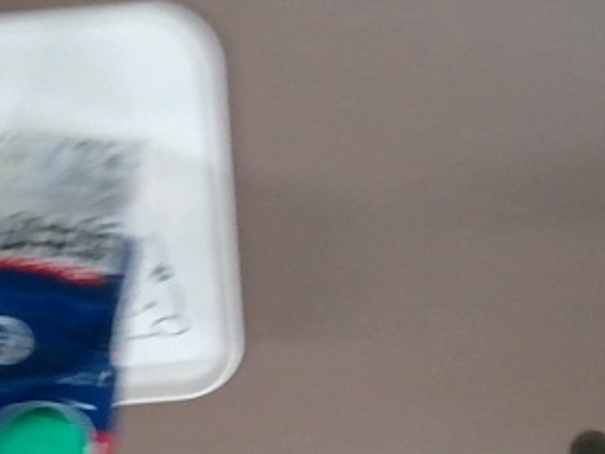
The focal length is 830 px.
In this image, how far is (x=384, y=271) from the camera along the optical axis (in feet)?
1.531

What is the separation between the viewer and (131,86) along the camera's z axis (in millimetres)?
409

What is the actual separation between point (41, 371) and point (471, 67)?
270 mm

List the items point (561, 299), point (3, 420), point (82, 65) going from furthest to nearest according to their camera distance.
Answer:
point (561, 299) > point (82, 65) > point (3, 420)

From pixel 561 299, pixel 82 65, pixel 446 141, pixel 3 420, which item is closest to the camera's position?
pixel 3 420

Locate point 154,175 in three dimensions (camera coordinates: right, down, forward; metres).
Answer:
(-0.078, -0.026, 0.426)

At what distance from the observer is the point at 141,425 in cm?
48.7

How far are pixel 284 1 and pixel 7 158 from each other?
16.2 cm

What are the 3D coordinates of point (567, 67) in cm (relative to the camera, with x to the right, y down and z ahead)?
(13.5, -8.2, 43.6)

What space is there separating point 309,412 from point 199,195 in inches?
6.06

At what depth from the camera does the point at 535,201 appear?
460 mm

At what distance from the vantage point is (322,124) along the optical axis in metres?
0.432

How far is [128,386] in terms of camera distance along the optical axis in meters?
0.470

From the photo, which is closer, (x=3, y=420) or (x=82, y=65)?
(x=3, y=420)

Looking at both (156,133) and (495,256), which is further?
(495,256)

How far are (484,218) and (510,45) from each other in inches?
3.67

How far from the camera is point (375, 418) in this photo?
0.501 metres

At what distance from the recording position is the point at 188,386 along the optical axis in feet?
1.554

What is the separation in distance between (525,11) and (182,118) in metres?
0.180

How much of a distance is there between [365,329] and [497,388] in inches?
3.62

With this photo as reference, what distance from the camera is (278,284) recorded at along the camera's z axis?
1.518 ft

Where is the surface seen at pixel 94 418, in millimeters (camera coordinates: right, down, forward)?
(-70, 65, 272)
